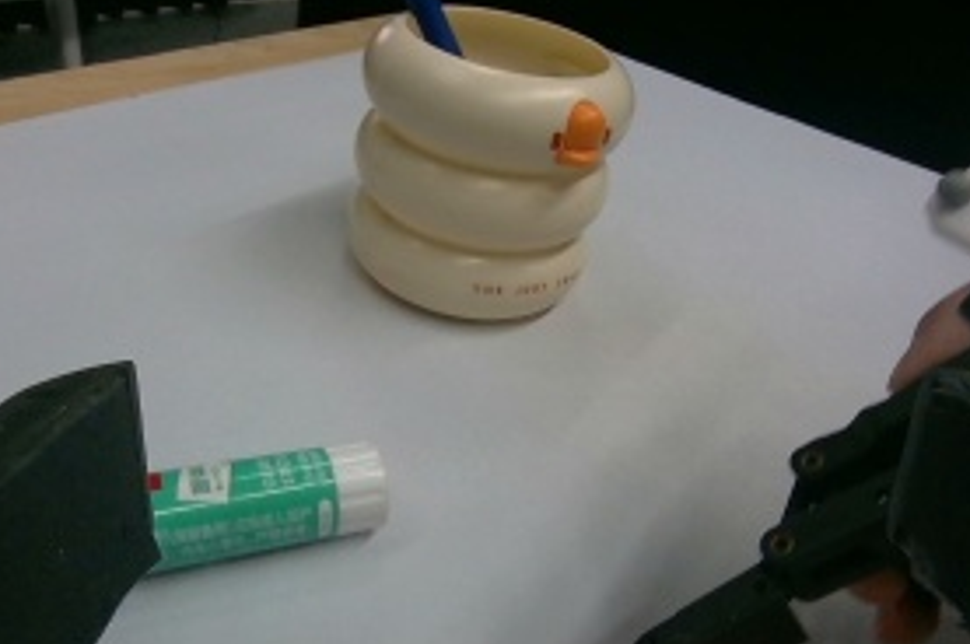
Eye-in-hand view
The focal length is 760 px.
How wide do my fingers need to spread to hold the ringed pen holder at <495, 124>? roughly 9.8 cm
